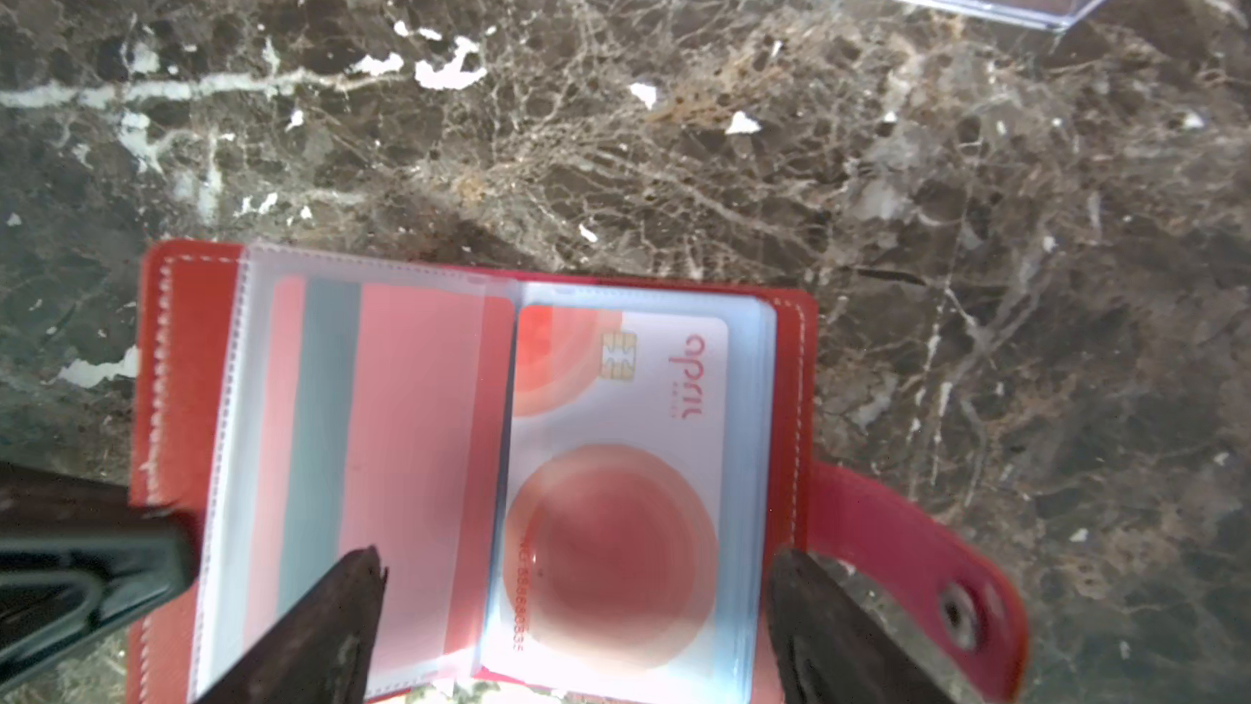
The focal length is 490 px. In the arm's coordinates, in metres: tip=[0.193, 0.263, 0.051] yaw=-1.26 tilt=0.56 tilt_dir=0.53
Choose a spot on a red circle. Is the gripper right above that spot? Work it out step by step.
Red circle: pixel (616, 456)
Spot straight below the gripper: (581, 520)
Gap right in the image ≈ 0.009 m
Gap up in the image ≈ 0.015 m
Image right, in the arm's axes = (cos(yaw), sin(yaw)) = (cos(-1.26), sin(-1.26)) = (0.306, -0.952)
Image up, in the arm's axes = (-sin(yaw), cos(yaw)) = (0.952, 0.306)
Move = gap right × image right + gap up × image up = 0.009 × (0.306, -0.952) + 0.015 × (0.952, 0.306) = (0.017, -0.004) m
Goal = tip + move = (0.193, 0.263) + (0.017, -0.004) = (0.210, 0.259) m
Distance to move = √(0.017² + (-0.004)²) = 0.017 m
Lined up (within 0.02 m)? 0.017 < 0.02, so yes
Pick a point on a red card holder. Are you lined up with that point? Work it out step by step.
Red card holder: pixel (176, 327)
Spot straight below the gripper: (581, 520)
Gap right in the image ≈ -0.072 m
Gap up in the image ≈ 0.045 m
Image right, in the arm's axes = (cos(yaw), sin(yaw)) = (cos(-1.26), sin(-1.26)) = (0.306, -0.952)
Image up, in the arm's axes = (-sin(yaw), cos(yaw)) = (0.952, 0.306)
Move = gap right × image right + gap up × image up = -0.072 × (0.306, -0.952) + 0.045 × (0.952, 0.306) = (0.021, 0.082) m
Goal = tip + move = (0.193, 0.263) + (0.021, 0.082) = (0.214, 0.345) m
Distance to move = √(0.021² + 0.082²) = 0.085 m
Lined up (within 0.02 m)? 0.085 ≥ 0.02, so no
